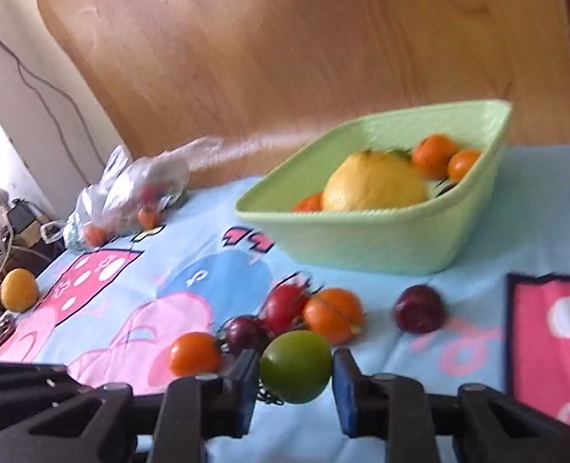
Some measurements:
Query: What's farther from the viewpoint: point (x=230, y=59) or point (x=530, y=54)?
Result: point (x=230, y=59)
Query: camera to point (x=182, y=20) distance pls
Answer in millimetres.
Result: 480 mm
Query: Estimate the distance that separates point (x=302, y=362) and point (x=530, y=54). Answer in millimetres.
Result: 334 mm
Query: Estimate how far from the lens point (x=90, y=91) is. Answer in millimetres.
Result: 716 mm
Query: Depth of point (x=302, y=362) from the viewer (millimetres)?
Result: 128 mm
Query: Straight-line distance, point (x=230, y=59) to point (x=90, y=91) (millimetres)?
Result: 389 mm
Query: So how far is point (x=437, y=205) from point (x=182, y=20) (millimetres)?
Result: 446 mm
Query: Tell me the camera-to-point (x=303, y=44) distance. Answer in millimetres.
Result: 416 mm
